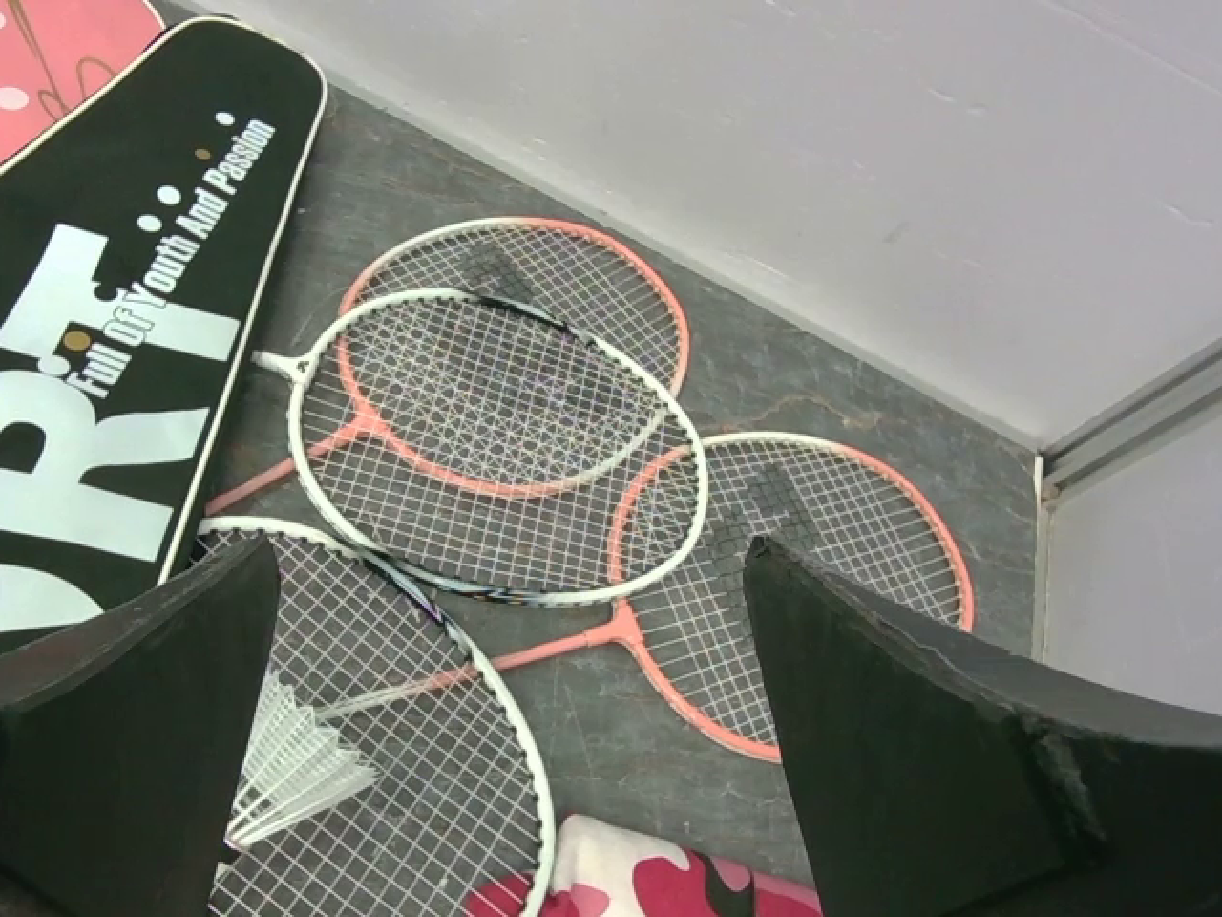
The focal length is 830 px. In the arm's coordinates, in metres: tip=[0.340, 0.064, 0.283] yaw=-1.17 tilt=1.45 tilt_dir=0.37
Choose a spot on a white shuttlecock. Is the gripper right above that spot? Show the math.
White shuttlecock: pixel (306, 772)
Spot straight below the gripper: (367, 800)
Gap right in the image: about -0.029 m
Gap up in the image: about -0.001 m
Image right, in the arm's axes = (cos(yaw), sin(yaw)) = (cos(-1.17), sin(-1.17)) = (0.390, -0.921)
Image up, in the arm's axes = (-sin(yaw), cos(yaw)) = (0.921, 0.390)
Move = gap right * image right + gap up * image up = -0.029 * (0.390, -0.921) + (-0.001) * (0.921, 0.390) = (-0.012, 0.026) m
Target = tip + move = (0.340, 0.064) + (-0.012, 0.026) = (0.328, 0.090) m
Length of the move = sqrt((-0.012)^2 + 0.026^2) = 0.029 m
Lined up (within 0.02 m)? 0.029 >= 0.02, so no
